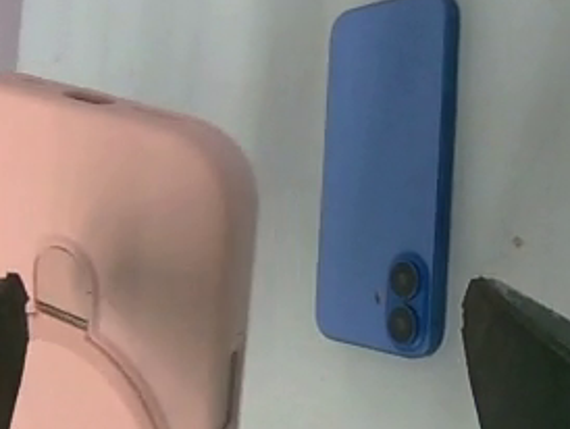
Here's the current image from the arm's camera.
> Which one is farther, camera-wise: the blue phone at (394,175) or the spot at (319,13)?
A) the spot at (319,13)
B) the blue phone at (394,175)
A
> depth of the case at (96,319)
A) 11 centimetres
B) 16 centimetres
B
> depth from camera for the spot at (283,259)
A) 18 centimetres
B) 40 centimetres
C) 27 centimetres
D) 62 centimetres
B
